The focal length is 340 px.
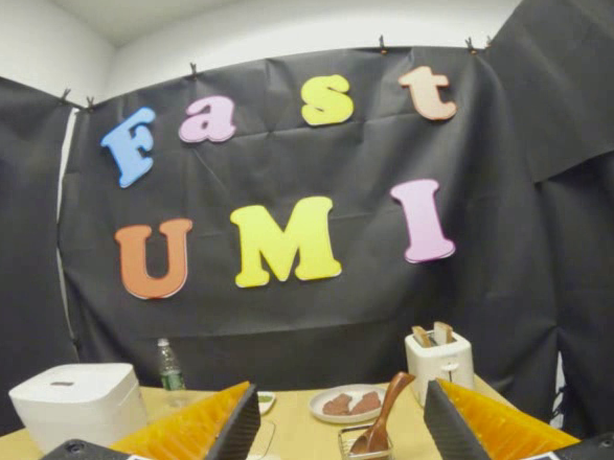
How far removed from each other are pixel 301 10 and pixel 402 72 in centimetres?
108.5

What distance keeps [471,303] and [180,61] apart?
2.286 meters

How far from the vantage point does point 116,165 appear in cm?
132.0

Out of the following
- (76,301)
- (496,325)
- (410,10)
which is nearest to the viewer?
(496,325)

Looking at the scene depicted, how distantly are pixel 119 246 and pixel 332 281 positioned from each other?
2.854 ft

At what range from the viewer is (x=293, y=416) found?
0.706m

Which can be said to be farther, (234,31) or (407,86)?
(234,31)

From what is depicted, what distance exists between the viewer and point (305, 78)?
134.2 cm

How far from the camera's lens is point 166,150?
132.2 centimetres

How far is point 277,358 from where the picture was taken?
1.085 m

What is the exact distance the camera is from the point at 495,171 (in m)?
1.081

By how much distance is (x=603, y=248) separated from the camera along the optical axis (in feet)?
2.321

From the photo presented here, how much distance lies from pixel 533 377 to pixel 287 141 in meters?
1.380

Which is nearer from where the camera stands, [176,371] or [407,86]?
[176,371]

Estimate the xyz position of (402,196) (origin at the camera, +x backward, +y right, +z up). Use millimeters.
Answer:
(-1145, 332, 139)

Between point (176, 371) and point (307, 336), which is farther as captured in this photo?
point (307, 336)

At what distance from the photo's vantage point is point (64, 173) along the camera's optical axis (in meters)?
1.317

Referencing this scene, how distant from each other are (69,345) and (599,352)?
1995 mm

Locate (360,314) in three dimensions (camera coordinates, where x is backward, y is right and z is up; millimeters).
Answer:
(-1074, 175, -316)

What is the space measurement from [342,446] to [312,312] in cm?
70.0

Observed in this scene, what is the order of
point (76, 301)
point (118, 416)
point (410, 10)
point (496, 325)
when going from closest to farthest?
point (118, 416)
point (496, 325)
point (76, 301)
point (410, 10)

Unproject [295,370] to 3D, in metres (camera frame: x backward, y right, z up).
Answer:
(-1.067, -0.047, -0.547)

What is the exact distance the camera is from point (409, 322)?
3.433 ft
